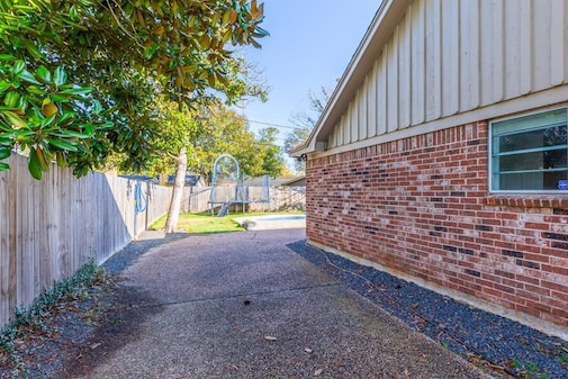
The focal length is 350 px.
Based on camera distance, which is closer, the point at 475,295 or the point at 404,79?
the point at 475,295

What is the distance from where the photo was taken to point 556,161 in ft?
11.4

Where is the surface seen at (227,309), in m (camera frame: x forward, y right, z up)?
(4.55, -0.72, -1.55)

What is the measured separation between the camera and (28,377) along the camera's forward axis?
292cm

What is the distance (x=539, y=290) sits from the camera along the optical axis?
3547 millimetres

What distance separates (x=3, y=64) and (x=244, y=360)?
9.46 ft

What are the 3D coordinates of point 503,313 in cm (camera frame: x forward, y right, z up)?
(391, 250, -140)

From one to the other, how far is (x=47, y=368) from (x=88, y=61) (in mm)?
3107

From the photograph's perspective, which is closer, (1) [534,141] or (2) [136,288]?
(1) [534,141]

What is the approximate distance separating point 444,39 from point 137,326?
17.6 feet

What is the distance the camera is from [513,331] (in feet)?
11.7

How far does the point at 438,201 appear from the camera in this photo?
482cm

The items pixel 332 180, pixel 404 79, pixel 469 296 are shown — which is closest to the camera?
pixel 469 296

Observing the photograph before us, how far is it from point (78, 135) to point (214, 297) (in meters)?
3.60

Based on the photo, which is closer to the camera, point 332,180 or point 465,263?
point 465,263

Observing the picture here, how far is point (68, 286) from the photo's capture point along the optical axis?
4.80 meters

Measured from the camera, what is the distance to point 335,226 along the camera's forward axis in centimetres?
757

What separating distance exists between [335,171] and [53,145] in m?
6.06

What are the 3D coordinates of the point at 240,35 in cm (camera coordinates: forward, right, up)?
(308, -39, 138)

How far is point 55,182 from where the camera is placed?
4.70 meters

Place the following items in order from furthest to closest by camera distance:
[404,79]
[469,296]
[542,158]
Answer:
[404,79], [469,296], [542,158]

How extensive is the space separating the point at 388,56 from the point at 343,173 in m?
2.46

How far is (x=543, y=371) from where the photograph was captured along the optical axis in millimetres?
2813
